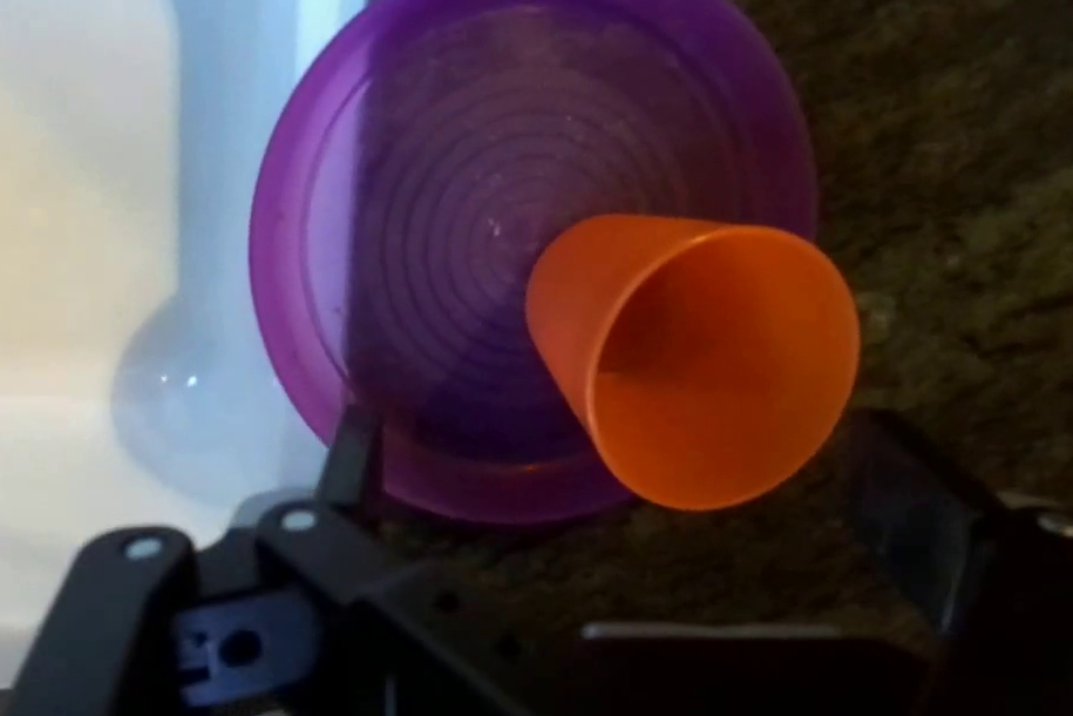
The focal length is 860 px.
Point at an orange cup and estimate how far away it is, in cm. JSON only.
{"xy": [690, 311], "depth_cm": 28.1}
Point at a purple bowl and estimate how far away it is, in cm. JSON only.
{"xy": [549, 92], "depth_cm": 27.9}
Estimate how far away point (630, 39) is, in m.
0.278
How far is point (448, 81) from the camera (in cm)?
27.1
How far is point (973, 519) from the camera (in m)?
0.124
